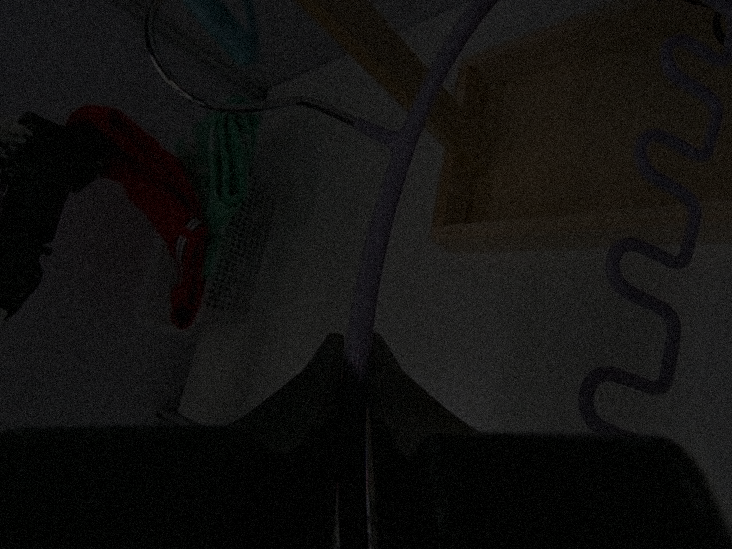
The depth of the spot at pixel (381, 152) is 67 cm.
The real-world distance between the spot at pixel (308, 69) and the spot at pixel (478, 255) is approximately 63 cm.
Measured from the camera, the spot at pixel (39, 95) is 74 cm away.
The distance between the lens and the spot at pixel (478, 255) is 51 cm.
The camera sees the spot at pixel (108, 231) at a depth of 83 cm.
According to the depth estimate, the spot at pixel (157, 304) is 87 cm from the camera.
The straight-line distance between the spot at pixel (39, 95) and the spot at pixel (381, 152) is 59 cm.
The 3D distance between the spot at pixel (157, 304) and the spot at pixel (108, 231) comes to 16 cm.
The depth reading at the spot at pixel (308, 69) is 92 cm.
